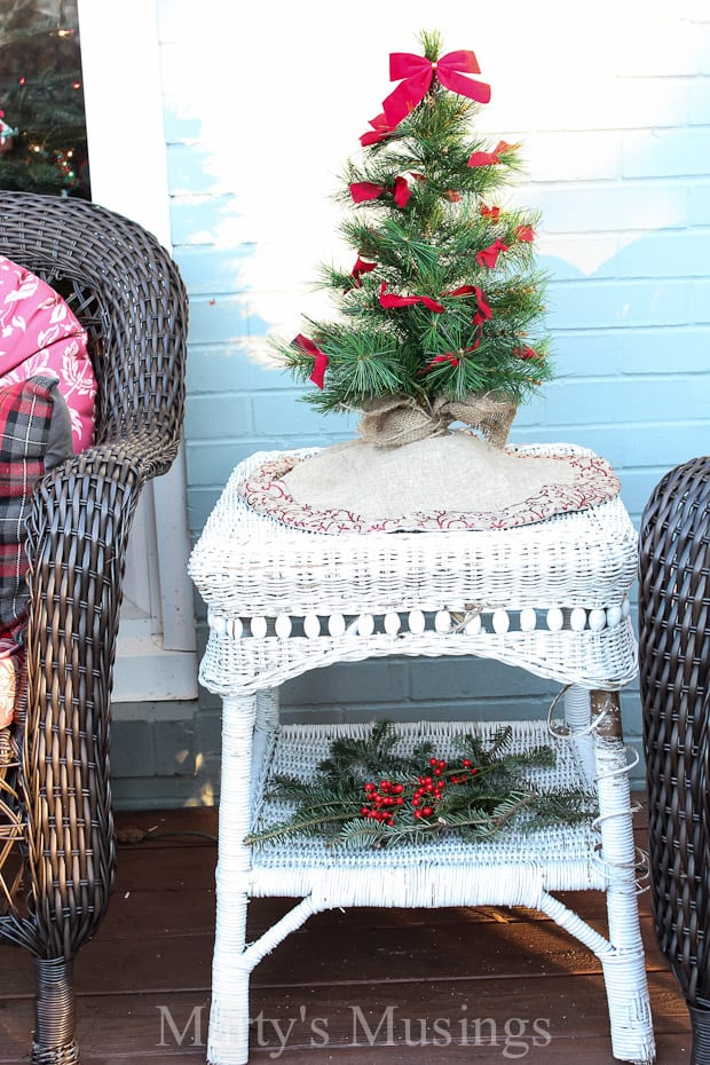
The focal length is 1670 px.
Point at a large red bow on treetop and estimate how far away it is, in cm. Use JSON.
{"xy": [424, 78], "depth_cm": 173.8}
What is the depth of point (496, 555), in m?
1.632
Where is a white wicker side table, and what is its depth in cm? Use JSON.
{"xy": [419, 615], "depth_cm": 164.7}
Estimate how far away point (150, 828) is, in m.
2.287
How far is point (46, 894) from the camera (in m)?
1.601
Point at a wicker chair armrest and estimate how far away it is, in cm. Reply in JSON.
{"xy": [76, 686], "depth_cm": 159.2}
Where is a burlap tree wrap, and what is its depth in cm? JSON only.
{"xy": [434, 419], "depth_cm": 181.6}
